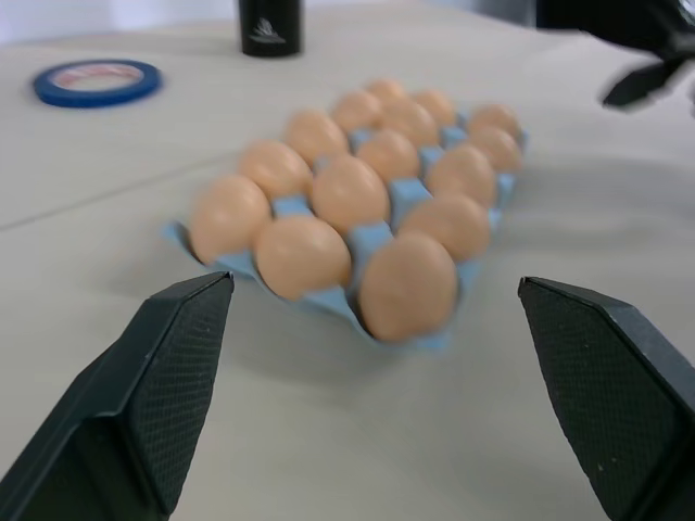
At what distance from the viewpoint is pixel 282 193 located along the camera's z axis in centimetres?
22.6

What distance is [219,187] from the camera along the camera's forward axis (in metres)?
0.207

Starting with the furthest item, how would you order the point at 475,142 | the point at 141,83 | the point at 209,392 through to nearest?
the point at 141,83 > the point at 475,142 > the point at 209,392

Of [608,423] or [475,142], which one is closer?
[608,423]

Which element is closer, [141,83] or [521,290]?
[521,290]

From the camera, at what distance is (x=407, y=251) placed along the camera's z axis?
0.579ft

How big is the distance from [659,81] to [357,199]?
19.9 cm

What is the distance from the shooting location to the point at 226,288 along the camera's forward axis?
0.098m

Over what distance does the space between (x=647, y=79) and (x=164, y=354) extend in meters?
0.306

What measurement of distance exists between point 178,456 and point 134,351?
0.020m

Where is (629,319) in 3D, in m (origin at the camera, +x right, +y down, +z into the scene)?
(0.048, 0.010, 0.071)

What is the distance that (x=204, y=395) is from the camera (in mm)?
82

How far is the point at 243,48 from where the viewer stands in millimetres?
524

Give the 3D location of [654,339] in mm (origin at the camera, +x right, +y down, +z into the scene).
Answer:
(49, 12, 67)

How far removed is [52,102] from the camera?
38.9 centimetres

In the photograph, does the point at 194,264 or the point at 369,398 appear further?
the point at 194,264

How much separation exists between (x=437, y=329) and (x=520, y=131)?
0.643ft

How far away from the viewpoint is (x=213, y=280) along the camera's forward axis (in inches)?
3.62

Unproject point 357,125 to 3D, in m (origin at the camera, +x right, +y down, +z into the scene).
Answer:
(0.008, -0.090, 0.280)

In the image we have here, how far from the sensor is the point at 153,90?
42.2cm

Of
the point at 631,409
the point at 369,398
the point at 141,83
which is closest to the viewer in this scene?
the point at 631,409

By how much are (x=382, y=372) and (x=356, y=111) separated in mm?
180

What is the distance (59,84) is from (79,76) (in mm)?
30
